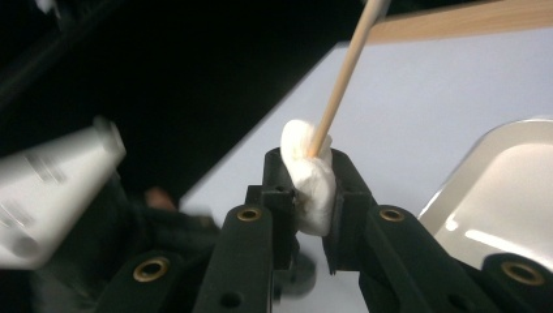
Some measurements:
the marshmallow @ x=311, y=181 z-depth: 0.090 metres.
range to the spot at x=318, y=99: 0.427 metres.
depth at the spot at x=94, y=43: 0.841 metres.
the spot at x=360, y=154 z-depth: 0.296 metres.
the spot at x=265, y=56 camera range: 1.056 metres.
deeper of the spot at x=514, y=42 and the spot at x=487, y=270: The spot at x=514, y=42.
measured depth of the spot at x=500, y=18: 0.336 metres.
dist the spot at x=500, y=18 to the marshmallow @ x=311, y=181: 0.394 metres.
